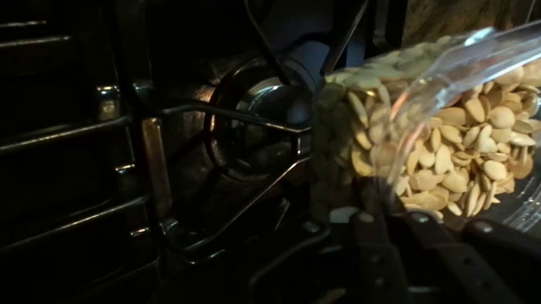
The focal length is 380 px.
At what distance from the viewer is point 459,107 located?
20.0 cm

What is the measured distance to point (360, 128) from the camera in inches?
5.95

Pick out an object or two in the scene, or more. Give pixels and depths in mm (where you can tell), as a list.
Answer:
- tilted box (453,151): 208 mm
- stove (54,148)

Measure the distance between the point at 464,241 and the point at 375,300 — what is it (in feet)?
0.180

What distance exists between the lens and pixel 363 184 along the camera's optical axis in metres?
0.152

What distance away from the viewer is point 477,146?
0.679 feet

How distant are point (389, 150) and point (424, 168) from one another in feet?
0.204

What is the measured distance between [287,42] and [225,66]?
0.061m

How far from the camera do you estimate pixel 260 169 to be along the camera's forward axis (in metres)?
0.335

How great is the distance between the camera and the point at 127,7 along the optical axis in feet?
0.684

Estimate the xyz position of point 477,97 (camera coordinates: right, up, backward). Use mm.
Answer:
(111, 29, -200)

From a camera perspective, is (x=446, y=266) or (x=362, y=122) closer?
(x=446, y=266)

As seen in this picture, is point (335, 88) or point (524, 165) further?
point (524, 165)

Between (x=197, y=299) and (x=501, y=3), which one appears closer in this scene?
(x=197, y=299)

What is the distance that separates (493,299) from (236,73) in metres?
0.240

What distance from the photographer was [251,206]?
0.307 meters

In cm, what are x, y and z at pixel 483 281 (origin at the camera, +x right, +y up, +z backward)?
(4.9, -3.0, -8.4)

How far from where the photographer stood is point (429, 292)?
9.2cm
